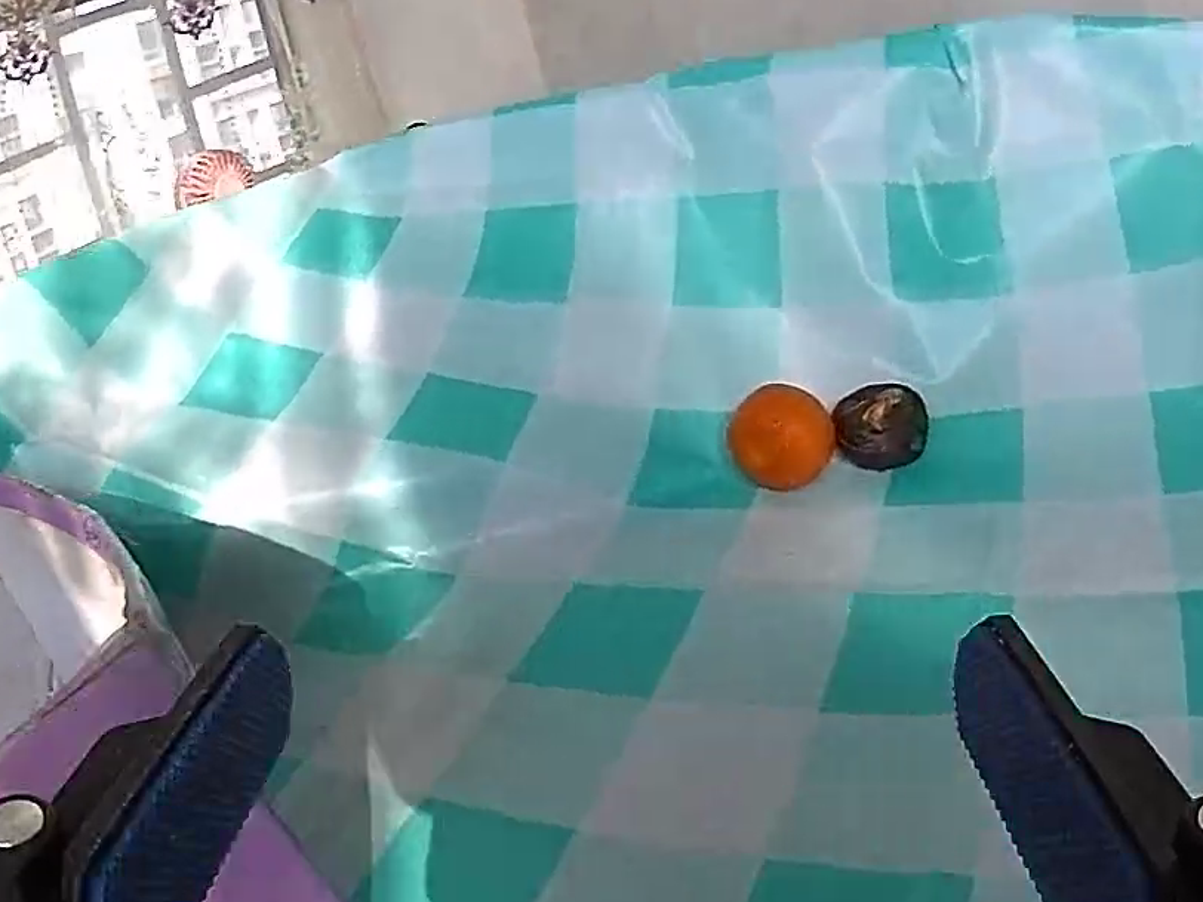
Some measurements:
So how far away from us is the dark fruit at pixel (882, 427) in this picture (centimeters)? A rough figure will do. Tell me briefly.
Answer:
Along the camera's viewing axis, the dark fruit at pixel (882, 427) is 37cm out.
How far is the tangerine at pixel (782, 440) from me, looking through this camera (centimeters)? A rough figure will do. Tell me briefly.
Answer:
The tangerine at pixel (782, 440) is at a depth of 37cm.
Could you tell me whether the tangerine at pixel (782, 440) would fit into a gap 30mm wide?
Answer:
No.
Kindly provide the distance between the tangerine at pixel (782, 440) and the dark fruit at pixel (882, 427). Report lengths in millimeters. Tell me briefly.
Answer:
From the tangerine at pixel (782, 440) to the dark fruit at pixel (882, 427) it is 42mm.
